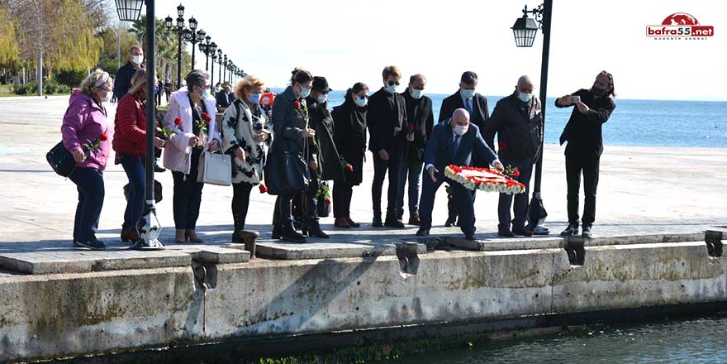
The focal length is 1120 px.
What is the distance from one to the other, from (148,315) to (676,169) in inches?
793

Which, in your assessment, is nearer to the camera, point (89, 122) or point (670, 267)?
point (89, 122)

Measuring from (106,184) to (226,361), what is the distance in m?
8.18

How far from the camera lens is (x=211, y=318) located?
31.6 feet

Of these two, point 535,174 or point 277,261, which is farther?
point 535,174

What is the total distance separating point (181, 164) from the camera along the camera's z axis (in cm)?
1083

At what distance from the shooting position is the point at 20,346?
8438 millimetres

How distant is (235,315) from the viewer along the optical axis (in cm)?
976

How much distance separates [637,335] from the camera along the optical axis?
1262 cm

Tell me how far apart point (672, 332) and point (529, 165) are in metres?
2.54

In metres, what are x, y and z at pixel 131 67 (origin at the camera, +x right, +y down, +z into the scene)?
(-2.80, -1.38, 13.55)

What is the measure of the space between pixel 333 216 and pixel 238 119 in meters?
3.17

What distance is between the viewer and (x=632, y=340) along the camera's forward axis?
40.8 ft

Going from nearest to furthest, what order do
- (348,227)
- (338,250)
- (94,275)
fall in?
(94,275), (338,250), (348,227)

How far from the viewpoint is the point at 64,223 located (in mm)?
12352

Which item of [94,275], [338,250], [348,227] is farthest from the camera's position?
[348,227]

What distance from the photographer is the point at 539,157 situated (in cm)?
1303

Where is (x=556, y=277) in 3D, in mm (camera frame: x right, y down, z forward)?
(2089, 1033, 12141)

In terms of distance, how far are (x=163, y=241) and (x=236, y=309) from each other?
1.57 m

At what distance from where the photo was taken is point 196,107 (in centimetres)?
1094

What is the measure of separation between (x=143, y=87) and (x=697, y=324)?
23.3ft

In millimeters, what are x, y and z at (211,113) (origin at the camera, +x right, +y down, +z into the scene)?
(-1491, -670, 11023)

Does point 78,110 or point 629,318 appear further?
point 629,318
